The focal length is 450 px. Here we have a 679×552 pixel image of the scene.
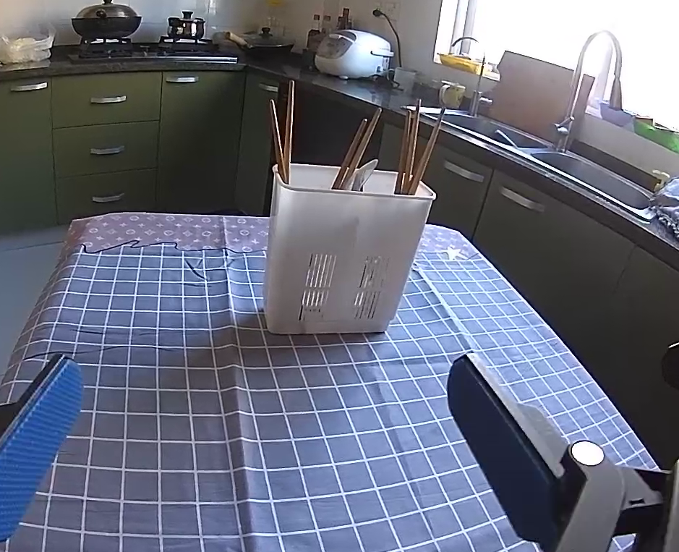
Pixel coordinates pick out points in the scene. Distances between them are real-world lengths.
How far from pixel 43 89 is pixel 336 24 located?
4.657 ft

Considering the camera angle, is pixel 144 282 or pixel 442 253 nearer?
pixel 144 282

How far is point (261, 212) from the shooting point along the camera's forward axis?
199.3 cm

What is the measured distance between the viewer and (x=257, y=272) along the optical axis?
1.724ft

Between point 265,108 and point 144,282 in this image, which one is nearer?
point 144,282

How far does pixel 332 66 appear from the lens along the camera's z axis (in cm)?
170.3

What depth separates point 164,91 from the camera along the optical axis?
1629 mm

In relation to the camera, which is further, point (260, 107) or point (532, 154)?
point (260, 107)

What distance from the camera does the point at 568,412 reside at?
1.347ft

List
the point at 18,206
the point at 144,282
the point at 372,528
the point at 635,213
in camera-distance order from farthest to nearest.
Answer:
the point at 18,206 > the point at 635,213 > the point at 144,282 > the point at 372,528

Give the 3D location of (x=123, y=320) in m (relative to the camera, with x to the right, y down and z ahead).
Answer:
(-0.212, 0.047, 0.403)

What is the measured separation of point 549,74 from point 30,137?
1.98m

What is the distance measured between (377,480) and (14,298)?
5.196 feet

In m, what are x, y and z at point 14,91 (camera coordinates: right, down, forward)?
(-1.199, -0.683, 1.228)

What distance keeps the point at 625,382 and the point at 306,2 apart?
2.24 m

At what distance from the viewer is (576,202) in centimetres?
87.1

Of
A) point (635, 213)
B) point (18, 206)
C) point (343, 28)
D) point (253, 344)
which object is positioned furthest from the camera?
point (343, 28)

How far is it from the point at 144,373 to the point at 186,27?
193.9 cm

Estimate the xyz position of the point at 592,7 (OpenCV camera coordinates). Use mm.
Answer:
(959, -904, 1189)

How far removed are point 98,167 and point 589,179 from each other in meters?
1.84

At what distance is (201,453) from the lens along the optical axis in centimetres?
30.1

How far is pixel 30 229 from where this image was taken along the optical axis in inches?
61.85

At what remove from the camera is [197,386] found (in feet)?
1.17
